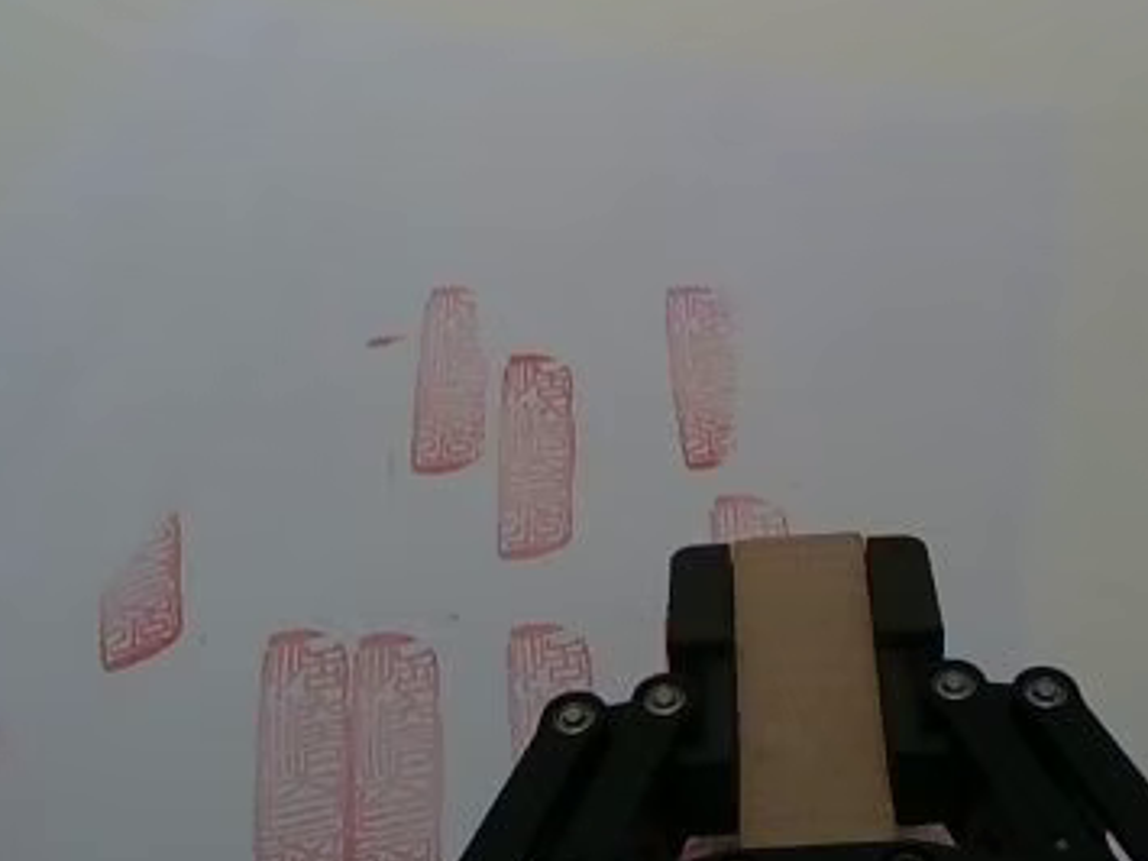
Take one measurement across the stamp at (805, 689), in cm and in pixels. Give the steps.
Actual span: about 1.7 cm
Edges: (738, 693), (877, 686)
Apparent span = sqrt((877 - 738)^2 + (693 - 686)^2) = 139 px
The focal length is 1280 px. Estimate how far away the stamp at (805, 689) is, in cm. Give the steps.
Depth = focal length * actual span / apparent span = 1280 * 1.7 / 139 = 15.7 cm
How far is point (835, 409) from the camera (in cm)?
22.2
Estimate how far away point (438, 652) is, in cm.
18.7
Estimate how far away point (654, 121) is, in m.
0.272
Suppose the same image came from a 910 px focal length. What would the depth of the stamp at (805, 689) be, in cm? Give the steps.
Depth = focal length * actual span / apparent span = 910 * 1.7 / 139 = 11.1 cm
